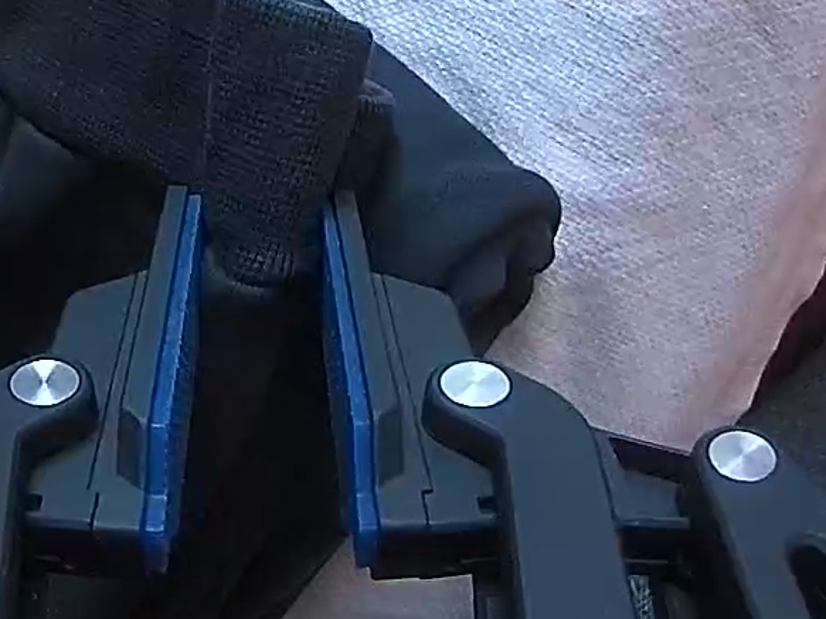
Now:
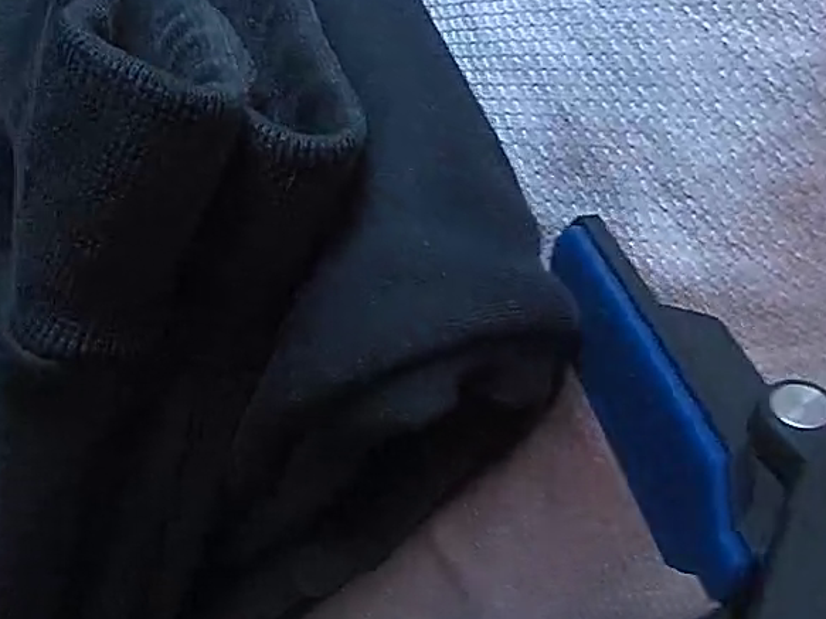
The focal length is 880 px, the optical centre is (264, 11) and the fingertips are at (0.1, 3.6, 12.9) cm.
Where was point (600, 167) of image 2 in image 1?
[503, 122]
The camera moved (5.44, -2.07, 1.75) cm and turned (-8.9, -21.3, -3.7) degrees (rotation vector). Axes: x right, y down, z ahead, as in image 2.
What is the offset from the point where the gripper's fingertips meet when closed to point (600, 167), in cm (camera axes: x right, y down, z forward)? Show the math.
Match in image 1: (503, 122)
Lens distortion: significant, but it mostly cancels in the depth
With the camera's turn undone = (503, 122) rotated by (8.9, 21.3, 3.7) degrees = (905, 21)
Parallax in x = 905 - 600 = 305 px
Pixels from centre = 905 - 264 = 641 px
Depth = (focal length * move right - pixels from centre * move ahead) / parallax = (880 * 5.44 - 641 * 1.75) / 305 = (4787.2 - 1121.75) / 305 = 3665.45 / 305 = 12.0 cm
Right of the camera ≈ 4.9 cm
Down from the camera ≈ 2.3 cm
Offset = (right, down, depth) - fingertips = (4.9, 2.3, 12.0) - (0.1, 3.6, 12.9) = (4.8, -1.3, -0.9) cm
Between the fingers? maybe
